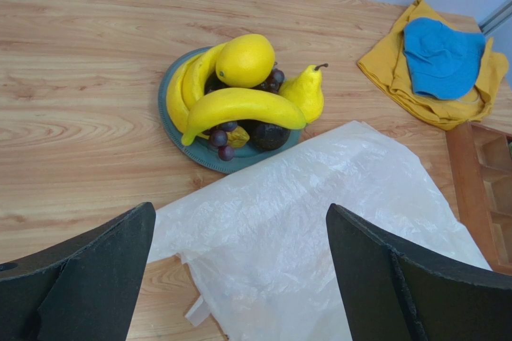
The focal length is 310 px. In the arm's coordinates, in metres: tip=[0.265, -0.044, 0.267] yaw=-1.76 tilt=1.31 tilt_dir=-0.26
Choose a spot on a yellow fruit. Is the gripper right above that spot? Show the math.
Yellow fruit: pixel (247, 57)
Where the gripper would land: (185, 272)
Gap right in the image ~ 0.042 m
Gap up in the image ~ 0.242 m
Image right, in the arm's axes = (cos(yaw), sin(yaw)) = (cos(-1.76), sin(-1.76)) = (-0.188, -0.982)
Image up, in the arm's axes = (-sin(yaw), cos(yaw)) = (0.982, -0.188)
Move = gap right * image right + gap up * image up = 0.042 * (-0.188, -0.982) + 0.242 * (0.982, -0.188) = (0.230, -0.087) m
New position = tip + move = (0.265, -0.044) + (0.230, -0.087) = (0.495, -0.131) m
Distance to move = sqrt(0.230**2 + (-0.087)**2) = 0.246 m
Lined up (within 0.02 m)? 0.246 >= 0.02, so no
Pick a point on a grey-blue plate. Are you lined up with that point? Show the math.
Grey-blue plate: pixel (202, 154)
Where the gripper would land: (185, 272)
Gap right in the image ~ 0.008 m
Gap up in the image ~ 0.152 m
Image right, in the arm's axes = (cos(yaw), sin(yaw)) = (cos(-1.76), sin(-1.76)) = (-0.188, -0.982)
Image up, in the arm's axes = (-sin(yaw), cos(yaw)) = (0.982, -0.188)
Move = gap right * image right + gap up * image up = 0.008 * (-0.188, -0.982) + 0.152 * (0.982, -0.188) = (0.148, -0.036) m
New position = tip + move = (0.265, -0.044) + (0.148, -0.036) = (0.413, -0.080) m
Distance to move = sqrt(0.148**2 + (-0.036)**2) = 0.152 m
Lined up (within 0.02 m)? 0.152 >= 0.02, so no
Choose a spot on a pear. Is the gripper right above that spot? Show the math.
Pear: pixel (301, 88)
Where the gripper would land: (185, 272)
Gap right in the image ~ 0.128 m
Gap up in the image ~ 0.238 m
Image right, in the arm's axes = (cos(yaw), sin(yaw)) = (cos(-1.76), sin(-1.76)) = (-0.188, -0.982)
Image up, in the arm's axes = (-sin(yaw), cos(yaw)) = (0.982, -0.188)
Move = gap right * image right + gap up * image up = 0.128 * (-0.188, -0.982) + 0.238 * (0.982, -0.188) = (0.210, -0.170) m
New position = tip + move = (0.265, -0.044) + (0.210, -0.170) = (0.475, -0.214) m
Distance to move = sqrt(0.210**2 + (-0.170)**2) = 0.270 m
Lined up (within 0.02 m)? 0.270 >= 0.02, so no
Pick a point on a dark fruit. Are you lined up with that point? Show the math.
Dark fruit: pixel (225, 150)
Where the gripper would land: (185, 272)
Gap right in the image ~ 0.031 m
Gap up in the image ~ 0.140 m
Image right, in the arm's axes = (cos(yaw), sin(yaw)) = (cos(-1.76), sin(-1.76)) = (-0.188, -0.982)
Image up, in the arm's axes = (-sin(yaw), cos(yaw)) = (0.982, -0.188)
Move = gap right * image right + gap up * image up = 0.031 * (-0.188, -0.982) + 0.140 * (0.982, -0.188) = (0.132, -0.057) m
New position = tip + move = (0.265, -0.044) + (0.132, -0.057) = (0.397, -0.101) m
Distance to move = sqrt(0.132**2 + (-0.057)**2) = 0.144 m
Lined up (within 0.02 m)? 0.144 >= 0.02, so no
